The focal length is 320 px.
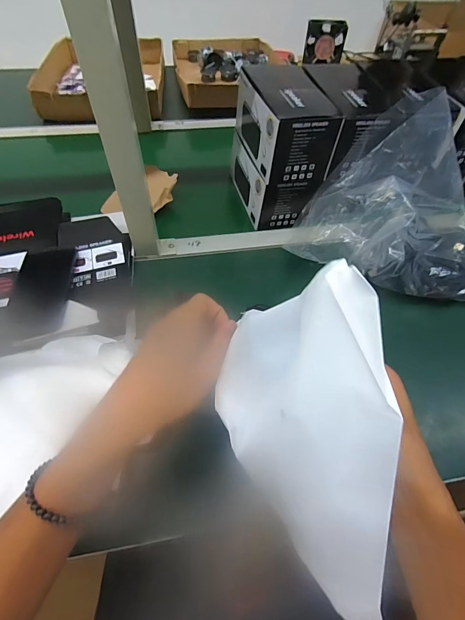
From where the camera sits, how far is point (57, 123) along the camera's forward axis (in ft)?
2.850

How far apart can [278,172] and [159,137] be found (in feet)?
1.665

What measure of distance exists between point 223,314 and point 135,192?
0.863 feet

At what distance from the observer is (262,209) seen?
0.585 m

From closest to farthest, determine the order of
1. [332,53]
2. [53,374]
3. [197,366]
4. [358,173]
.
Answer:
[197,366]
[53,374]
[358,173]
[332,53]

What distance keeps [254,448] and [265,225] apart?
0.476 m

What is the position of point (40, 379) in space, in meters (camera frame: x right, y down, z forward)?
(-0.235, 0.085, 0.398)

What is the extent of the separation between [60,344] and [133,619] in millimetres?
379

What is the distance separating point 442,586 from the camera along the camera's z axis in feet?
0.835

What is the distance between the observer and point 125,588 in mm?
446

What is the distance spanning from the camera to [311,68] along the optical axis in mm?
630

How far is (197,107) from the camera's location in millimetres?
854

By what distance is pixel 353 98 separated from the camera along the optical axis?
520mm

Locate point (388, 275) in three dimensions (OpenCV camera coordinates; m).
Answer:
(0.237, -0.052, 0.492)

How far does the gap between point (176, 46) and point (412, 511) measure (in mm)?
1422

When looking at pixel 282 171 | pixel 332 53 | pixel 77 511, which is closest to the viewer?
pixel 77 511

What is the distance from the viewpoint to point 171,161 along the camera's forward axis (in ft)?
3.300

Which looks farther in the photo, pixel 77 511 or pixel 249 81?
pixel 249 81

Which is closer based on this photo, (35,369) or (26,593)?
(26,593)

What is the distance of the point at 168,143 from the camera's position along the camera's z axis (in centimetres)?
97.2

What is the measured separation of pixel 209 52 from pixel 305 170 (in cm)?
85.3

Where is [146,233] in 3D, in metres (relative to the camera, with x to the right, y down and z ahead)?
(-0.138, -0.124, 0.523)

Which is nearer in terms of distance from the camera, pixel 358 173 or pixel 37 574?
pixel 37 574
